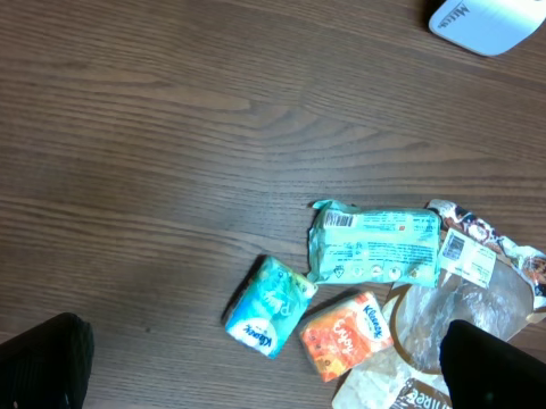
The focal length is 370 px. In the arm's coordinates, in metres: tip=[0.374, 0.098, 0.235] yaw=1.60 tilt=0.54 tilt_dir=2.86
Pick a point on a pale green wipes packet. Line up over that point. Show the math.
Pale green wipes packet: at (373, 245)
Spot straight below the gripper: (212, 256)
Offset right in the image ≈ 0.141 m
Offset up in the image ≈ 0.011 m
Image right, in the arm's axes = (cos(yaw), sin(yaw)) = (cos(1.60), sin(1.60)) = (-0.029, 1.000)
Image up, in the arm's axes = (-sin(yaw), cos(yaw)) = (-1.000, -0.029)
Move = offset right × image right + offset up × image up = 0.141 × (-0.029, 1.000) + 0.011 × (-1.000, -0.029) = (-0.015, 0.141) m
Target = tip + move = (0.374, 0.098) + (-0.015, 0.141) = (0.359, 0.239) m
Distance to move = √((-0.015)² + 0.141²) = 0.142 m
Lined up to begin with (within 0.02 m)? 0.142 ≥ 0.02, so no
